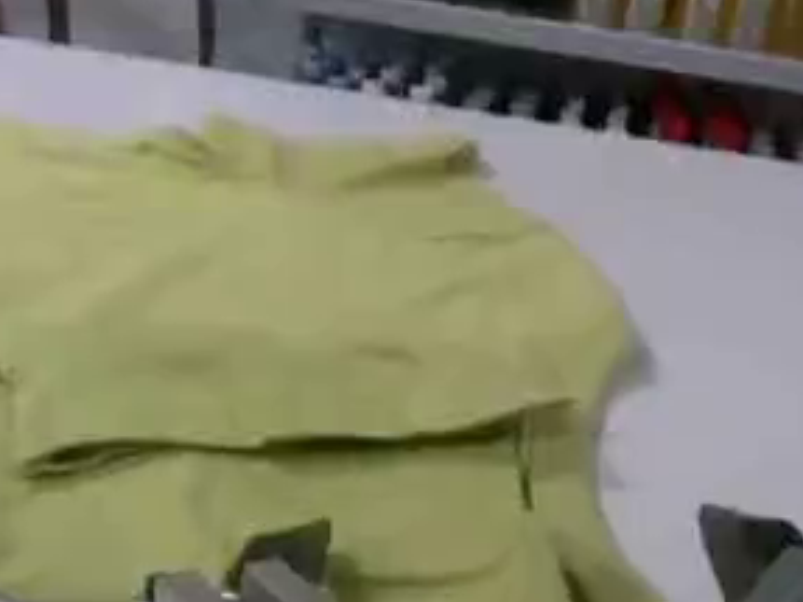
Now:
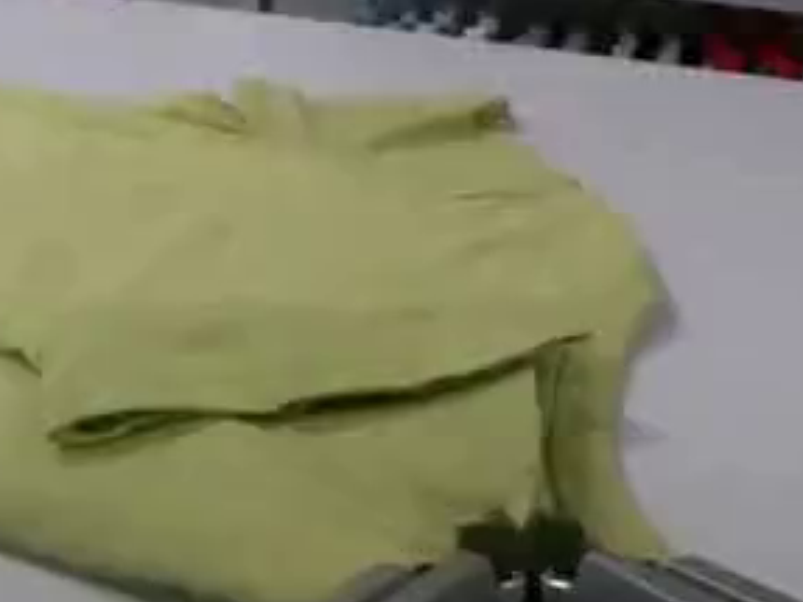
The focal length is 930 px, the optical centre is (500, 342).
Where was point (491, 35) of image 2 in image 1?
[437, 94]
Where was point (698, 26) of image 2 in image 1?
[645, 92]
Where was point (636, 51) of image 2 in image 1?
[583, 115]
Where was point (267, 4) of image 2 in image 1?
[208, 53]
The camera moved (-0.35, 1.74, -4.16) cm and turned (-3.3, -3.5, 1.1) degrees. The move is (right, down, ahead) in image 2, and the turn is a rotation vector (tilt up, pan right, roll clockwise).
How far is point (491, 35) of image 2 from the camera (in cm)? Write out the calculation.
Match in image 1: (437, 94)
Lens distortion: small
Corrected for the turn = (437, 94) rotated by (3.3, 3.5, -1.1) degrees = (488, 37)
Disparity in x = 488 - 491 = -3 px, too small to triangulate
Depth ~ 142.4 cm
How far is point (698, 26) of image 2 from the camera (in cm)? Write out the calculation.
Match in image 1: (645, 92)
Lens distortion: small
Corrected for the turn = (645, 92) rotated by (3.3, 3.5, -1.1) degrees = (701, 27)
Disparity in x = 701 - 698 = 3 px, too small to triangulate
Depth ~ 146.3 cm
